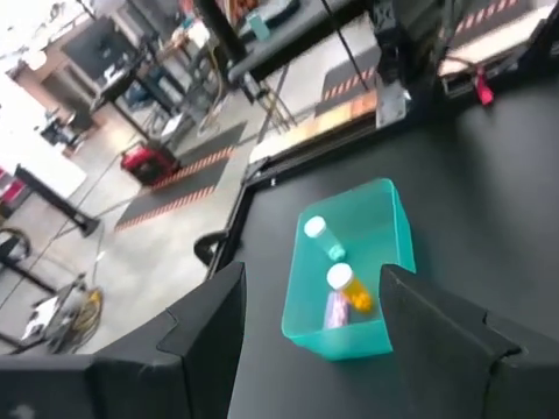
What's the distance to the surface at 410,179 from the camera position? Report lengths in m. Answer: 0.51 m
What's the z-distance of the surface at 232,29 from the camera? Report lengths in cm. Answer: 87 cm
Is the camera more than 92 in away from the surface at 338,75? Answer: yes
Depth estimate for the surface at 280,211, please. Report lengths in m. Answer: 0.65 m
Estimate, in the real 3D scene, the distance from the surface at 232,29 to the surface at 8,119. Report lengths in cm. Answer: 465 cm
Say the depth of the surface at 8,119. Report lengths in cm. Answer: 434 cm
